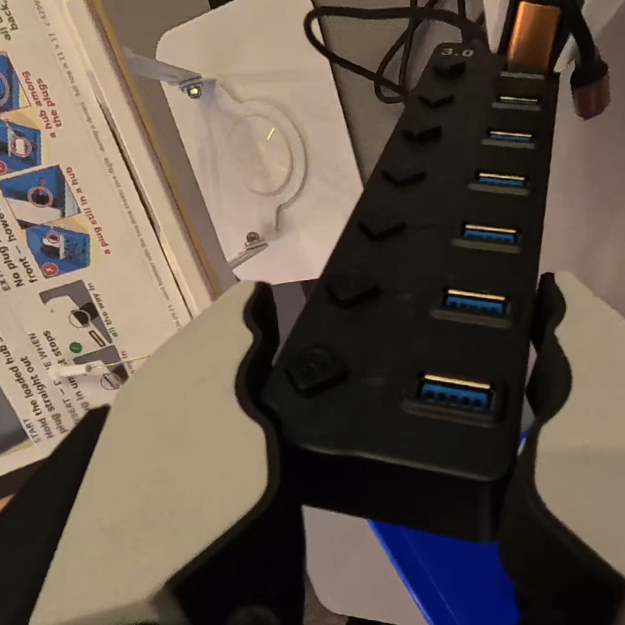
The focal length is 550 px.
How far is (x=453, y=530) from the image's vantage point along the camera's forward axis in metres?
0.087

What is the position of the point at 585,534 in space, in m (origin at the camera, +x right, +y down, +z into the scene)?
(0.034, 0.027, 0.062)

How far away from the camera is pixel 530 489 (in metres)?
0.069

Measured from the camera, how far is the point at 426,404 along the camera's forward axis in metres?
0.088

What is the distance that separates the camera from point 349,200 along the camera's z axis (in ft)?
1.502

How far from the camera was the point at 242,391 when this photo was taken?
9.4 cm

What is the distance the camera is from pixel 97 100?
32.0 centimetres

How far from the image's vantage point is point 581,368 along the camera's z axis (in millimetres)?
88

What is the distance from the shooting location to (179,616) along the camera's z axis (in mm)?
65

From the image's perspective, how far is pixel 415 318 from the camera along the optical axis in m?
0.102

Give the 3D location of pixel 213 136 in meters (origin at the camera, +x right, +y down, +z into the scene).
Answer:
(-0.080, -0.153, 0.504)

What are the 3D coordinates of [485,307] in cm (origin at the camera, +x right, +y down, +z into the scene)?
(3.4, -0.1, 10.2)
